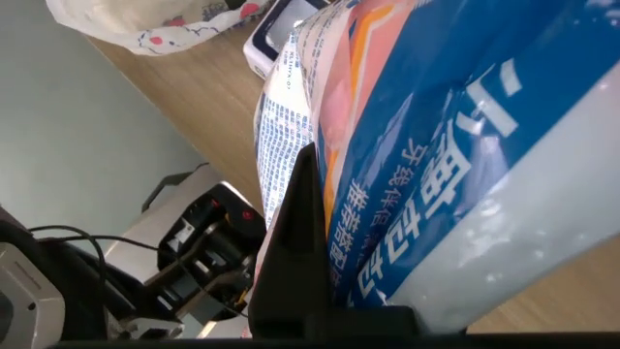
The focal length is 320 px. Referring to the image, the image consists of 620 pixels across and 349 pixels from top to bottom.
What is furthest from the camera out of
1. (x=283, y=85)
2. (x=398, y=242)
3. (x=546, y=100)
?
(x=283, y=85)

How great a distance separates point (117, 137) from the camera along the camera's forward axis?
1.29 meters

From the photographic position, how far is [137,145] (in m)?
1.28

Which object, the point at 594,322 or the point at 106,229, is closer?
the point at 594,322

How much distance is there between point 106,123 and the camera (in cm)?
130.2

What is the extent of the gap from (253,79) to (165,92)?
4.84 inches

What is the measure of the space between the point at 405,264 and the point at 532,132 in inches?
1.31

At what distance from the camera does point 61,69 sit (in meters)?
1.34

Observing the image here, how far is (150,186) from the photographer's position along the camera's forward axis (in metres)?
1.24

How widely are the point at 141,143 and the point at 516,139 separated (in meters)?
1.42

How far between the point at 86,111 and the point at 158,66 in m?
1.15

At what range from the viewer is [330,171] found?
0.271 ft

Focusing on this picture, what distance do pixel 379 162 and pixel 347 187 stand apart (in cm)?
1.2

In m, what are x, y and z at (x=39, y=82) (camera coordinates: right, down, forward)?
(-1.154, -0.382, 1.344)

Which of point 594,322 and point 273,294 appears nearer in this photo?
point 273,294

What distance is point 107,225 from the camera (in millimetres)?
1233

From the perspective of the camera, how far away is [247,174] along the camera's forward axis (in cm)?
40.2

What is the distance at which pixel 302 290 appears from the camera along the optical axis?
0.07m

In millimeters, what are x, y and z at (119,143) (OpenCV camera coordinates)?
(-771, -115, 1284)

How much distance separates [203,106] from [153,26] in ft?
0.45

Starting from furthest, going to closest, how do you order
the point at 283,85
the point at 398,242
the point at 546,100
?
the point at 283,85, the point at 398,242, the point at 546,100

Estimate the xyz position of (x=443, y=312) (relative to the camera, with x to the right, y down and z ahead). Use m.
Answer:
(0.026, 0.027, 0.060)

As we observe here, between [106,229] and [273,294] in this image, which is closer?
[273,294]
